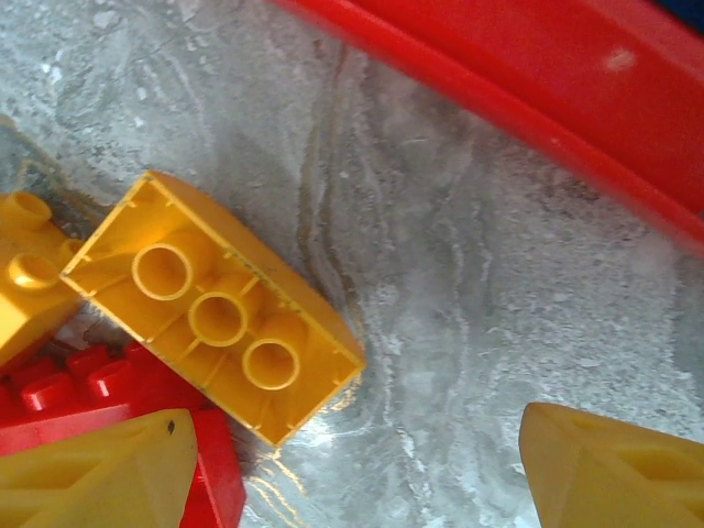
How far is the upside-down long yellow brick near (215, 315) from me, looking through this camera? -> about 4.0 inches
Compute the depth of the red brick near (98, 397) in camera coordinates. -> about 3.8 inches
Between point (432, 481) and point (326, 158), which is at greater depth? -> point (432, 481)
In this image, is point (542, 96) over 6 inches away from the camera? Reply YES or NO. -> NO
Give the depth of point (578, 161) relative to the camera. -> about 3.2 inches
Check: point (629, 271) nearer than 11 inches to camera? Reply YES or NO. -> YES
